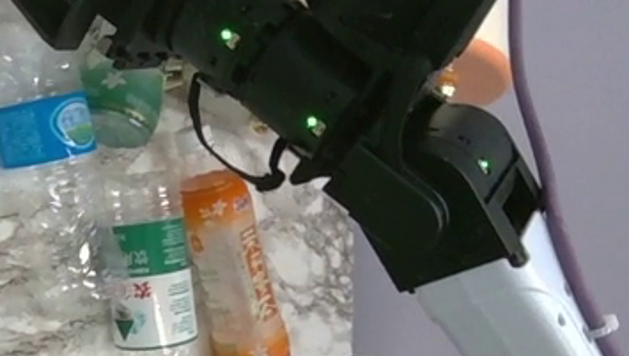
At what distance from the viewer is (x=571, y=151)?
0.884 m

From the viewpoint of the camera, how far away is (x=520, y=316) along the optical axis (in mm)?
363

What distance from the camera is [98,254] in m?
0.560

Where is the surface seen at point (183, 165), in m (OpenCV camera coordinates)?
(-0.114, -0.011, 0.661)

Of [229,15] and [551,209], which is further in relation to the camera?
[551,209]

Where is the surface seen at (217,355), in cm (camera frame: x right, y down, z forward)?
(-8.5, 15.5, 65.9)

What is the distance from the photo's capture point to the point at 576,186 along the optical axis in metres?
0.876

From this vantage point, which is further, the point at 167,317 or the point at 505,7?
the point at 505,7

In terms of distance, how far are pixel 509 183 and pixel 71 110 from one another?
10.31 inches

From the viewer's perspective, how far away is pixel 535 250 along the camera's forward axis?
0.370 meters

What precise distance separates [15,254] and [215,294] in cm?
19.3

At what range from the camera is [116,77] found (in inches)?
20.35

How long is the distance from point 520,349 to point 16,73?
14.20 inches

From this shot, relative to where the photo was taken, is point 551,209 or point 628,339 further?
point 628,339

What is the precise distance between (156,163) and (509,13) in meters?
0.285

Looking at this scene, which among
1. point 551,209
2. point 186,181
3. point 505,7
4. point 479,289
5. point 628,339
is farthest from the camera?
point 628,339

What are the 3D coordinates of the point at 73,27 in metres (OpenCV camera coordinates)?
(-0.118, -0.074, 0.373)

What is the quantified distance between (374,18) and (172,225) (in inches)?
10.24

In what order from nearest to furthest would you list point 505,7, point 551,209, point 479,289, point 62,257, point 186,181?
point 479,289, point 551,209, point 62,257, point 505,7, point 186,181

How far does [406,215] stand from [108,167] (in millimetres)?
305

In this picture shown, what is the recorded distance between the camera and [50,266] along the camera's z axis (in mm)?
518

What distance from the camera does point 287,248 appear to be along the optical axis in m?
0.807

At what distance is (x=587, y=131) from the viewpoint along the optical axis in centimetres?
88.0
